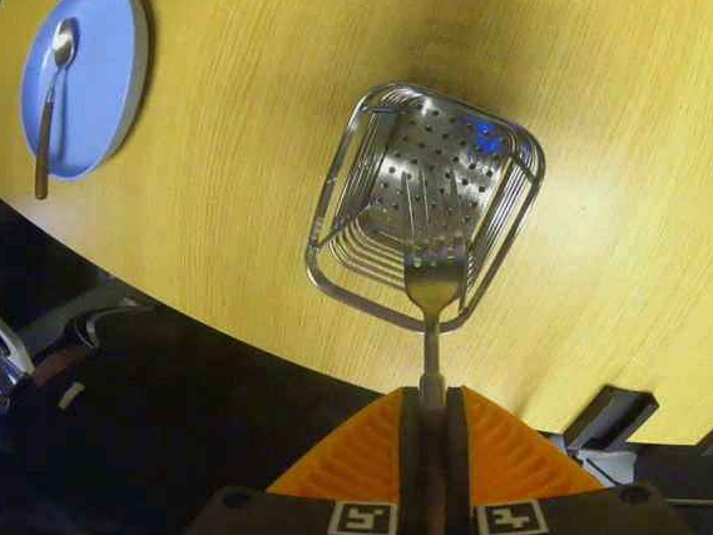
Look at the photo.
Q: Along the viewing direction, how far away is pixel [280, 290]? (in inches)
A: Maybe 12.7 inches.
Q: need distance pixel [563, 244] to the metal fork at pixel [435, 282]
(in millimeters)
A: I get 126 millimeters.
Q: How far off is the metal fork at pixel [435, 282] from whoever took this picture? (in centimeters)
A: About 16.2 centimeters.
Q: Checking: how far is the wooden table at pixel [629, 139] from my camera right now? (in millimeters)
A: About 195 millimeters.
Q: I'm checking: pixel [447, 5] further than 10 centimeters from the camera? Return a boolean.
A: true
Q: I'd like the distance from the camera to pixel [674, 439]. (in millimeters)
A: 277 millimeters.
